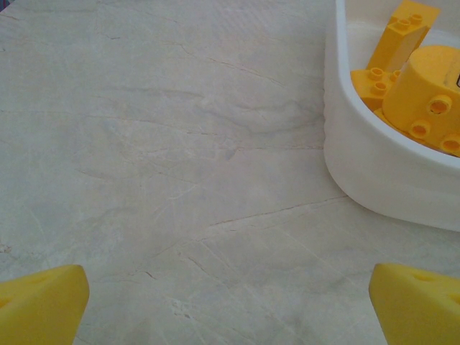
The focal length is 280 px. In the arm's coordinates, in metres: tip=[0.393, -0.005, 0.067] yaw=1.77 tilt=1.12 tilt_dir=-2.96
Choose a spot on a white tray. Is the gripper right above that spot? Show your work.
White tray: at (399, 179)
Where the gripper would land: (223, 313)
Error right in the picture: about 0.078 m
Error up in the picture: about 0.046 m
Picture right, in the arm's axes = (cos(yaw), sin(yaw)) = (cos(1.77), sin(1.77)) = (-0.198, 0.980)
Picture up, in the arm's axes = (-sin(yaw), cos(yaw)) = (-0.980, -0.198)
Move = error right * picture right + error up * picture up = 0.078 * (-0.198, 0.980) + 0.046 * (-0.980, -0.198) = (-0.061, 0.067) m
Target = tip + move = (0.393, -0.005) + (-0.061, 0.067) = (0.332, 0.062) m
Length of the move = sqrt((-0.061)^2 + 0.067^2) = 0.091 m
Lined up (within 0.02 m)? 0.091 >= 0.02, so no
